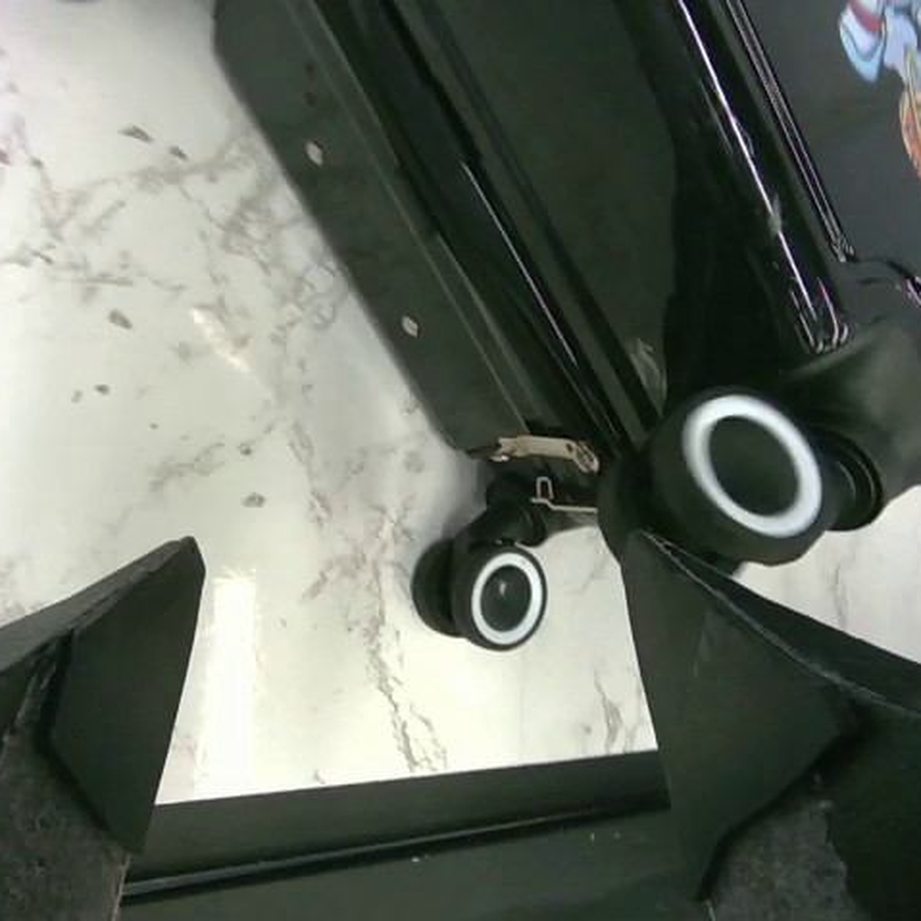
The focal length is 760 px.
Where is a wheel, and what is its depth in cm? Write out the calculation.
Pixel: (497, 600)
Opposite edges: (498, 545), (498, 650)
Size in pixels = 650 - 545 = 105 px
True size: about 5.3 cm
Distance = focal length * true size / size in pixels = 760 * 5.3 / 105 = 38.4 cm
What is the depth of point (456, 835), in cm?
40.8
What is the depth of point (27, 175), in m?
0.328
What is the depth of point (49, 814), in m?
0.089
